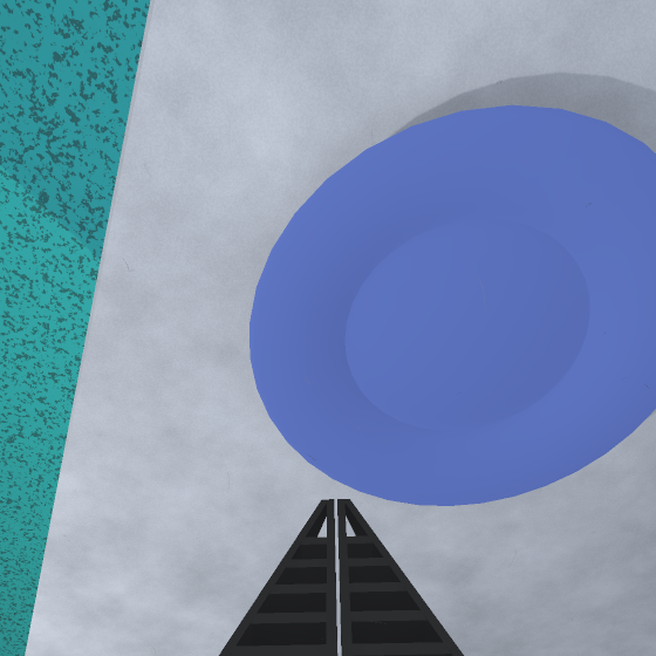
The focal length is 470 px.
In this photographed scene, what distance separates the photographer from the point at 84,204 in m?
0.932

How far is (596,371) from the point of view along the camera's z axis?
23.1 cm

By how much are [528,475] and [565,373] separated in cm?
6.1

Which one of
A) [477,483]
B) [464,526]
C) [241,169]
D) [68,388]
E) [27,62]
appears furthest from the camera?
[68,388]

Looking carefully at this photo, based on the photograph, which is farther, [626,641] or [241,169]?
[626,641]

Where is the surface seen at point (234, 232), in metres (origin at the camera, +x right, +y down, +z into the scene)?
(-0.040, -0.041, 0.202)

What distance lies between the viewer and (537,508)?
290 mm

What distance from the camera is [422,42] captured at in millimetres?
169

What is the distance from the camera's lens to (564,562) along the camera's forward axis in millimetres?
316

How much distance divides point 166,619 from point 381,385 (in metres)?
0.252

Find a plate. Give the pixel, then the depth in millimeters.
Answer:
[465,307], 217 millimeters

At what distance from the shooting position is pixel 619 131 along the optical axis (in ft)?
0.555

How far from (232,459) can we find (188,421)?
35mm

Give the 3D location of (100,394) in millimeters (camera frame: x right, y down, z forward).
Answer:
(-117, 34, 242)

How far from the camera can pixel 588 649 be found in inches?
14.57

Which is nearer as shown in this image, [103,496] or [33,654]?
[103,496]

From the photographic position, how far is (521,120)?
16.7 cm

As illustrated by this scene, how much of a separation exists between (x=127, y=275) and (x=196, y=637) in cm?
29.2
